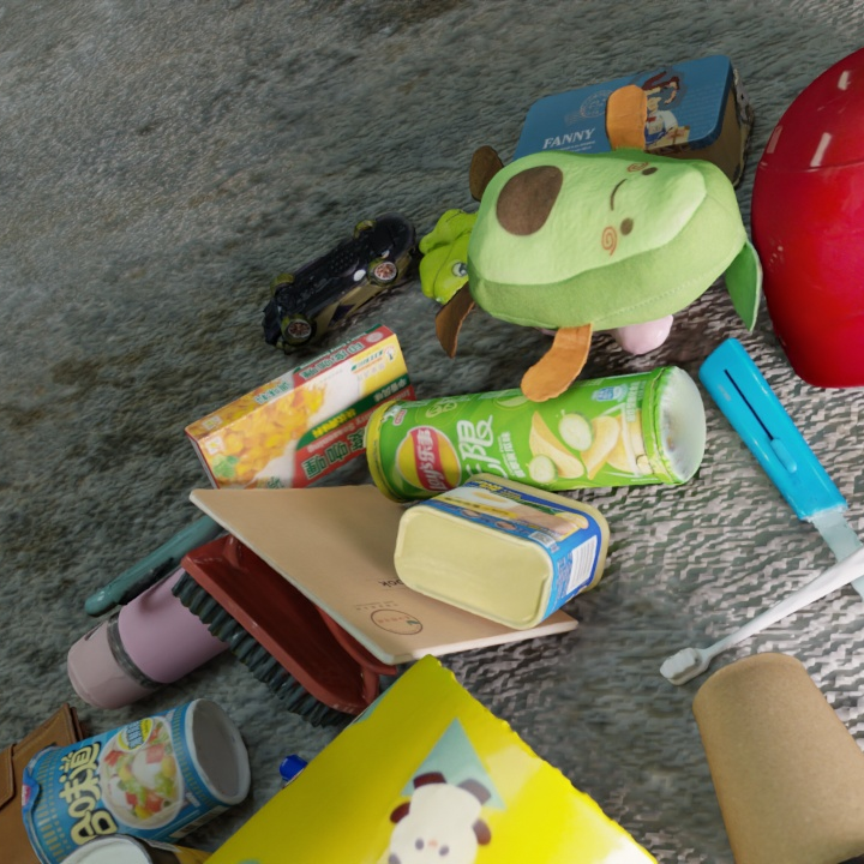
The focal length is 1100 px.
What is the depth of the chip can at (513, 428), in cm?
70.2
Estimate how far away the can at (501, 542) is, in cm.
63.9
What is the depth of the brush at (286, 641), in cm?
68.7
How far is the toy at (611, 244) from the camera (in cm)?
69.3
